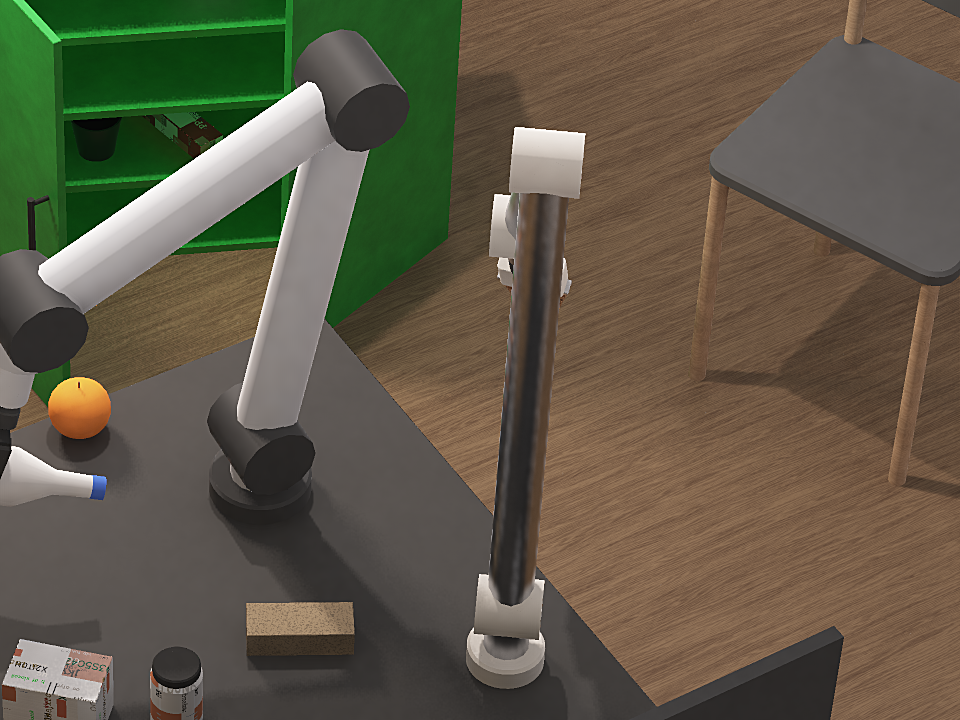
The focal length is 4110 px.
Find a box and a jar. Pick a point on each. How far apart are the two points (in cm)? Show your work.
Box: at (300, 628), depth ≈ 523.4 cm
Jar: at (176, 685), depth ≈ 507.0 cm
Offset in the image plane ≈ 15.7 cm
Depth offset = 523.4 − 507.0 = 16.4 cm
Straight-line distance = √(offset in the image plane² + depth offset²) = √(15.7² + 16.4²) = 22.7 cm
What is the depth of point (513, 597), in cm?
514.7
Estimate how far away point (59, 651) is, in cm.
511.7
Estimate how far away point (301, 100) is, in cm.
501.2
